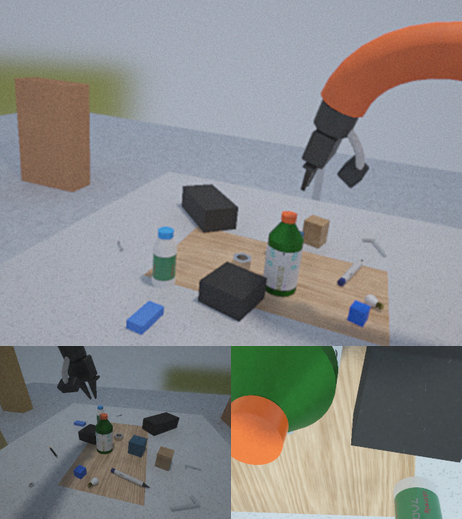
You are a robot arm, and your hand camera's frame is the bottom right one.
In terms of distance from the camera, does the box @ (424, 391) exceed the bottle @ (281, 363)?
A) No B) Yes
B) Yes
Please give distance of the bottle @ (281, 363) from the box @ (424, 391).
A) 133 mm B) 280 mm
A) 133 mm
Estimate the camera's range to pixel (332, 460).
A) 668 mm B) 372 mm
B) 372 mm
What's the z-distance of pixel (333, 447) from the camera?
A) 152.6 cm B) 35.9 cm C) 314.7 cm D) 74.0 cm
B) 35.9 cm
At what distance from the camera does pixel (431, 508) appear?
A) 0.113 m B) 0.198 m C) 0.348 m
C) 0.348 m
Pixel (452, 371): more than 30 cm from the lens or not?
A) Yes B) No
B) No
